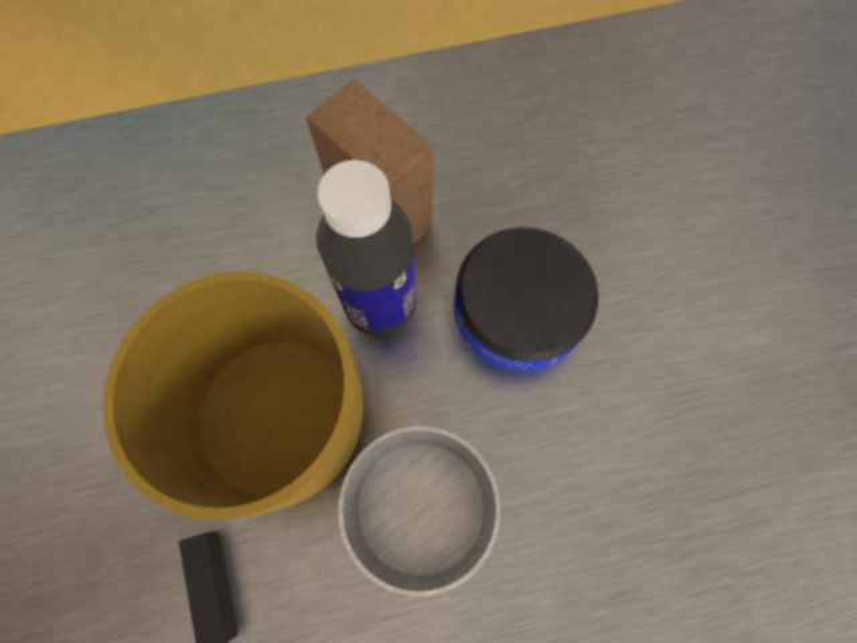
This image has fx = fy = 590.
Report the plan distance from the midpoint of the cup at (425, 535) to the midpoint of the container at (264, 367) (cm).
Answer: 10.1 centimetres
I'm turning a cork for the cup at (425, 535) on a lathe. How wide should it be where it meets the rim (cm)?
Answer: 7.4 centimetres
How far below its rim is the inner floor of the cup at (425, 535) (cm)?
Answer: 5.3 centimetres
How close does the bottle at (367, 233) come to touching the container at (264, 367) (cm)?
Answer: 1.5 centimetres
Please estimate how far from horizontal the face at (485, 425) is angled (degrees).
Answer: 0°
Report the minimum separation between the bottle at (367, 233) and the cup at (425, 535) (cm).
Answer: 6.7 centimetres
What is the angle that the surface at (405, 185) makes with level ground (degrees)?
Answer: 90°
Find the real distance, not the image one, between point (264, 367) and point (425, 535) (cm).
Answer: 13.9 centimetres
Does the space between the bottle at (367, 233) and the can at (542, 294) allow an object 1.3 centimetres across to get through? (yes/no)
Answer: yes
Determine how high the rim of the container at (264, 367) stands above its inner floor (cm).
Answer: 8.9 centimetres
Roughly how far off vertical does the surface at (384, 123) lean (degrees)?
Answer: 90°
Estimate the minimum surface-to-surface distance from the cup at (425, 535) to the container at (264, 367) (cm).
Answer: 0.6 centimetres
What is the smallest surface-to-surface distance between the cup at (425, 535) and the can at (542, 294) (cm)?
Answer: 5.6 centimetres
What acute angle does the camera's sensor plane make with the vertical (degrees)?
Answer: 72°
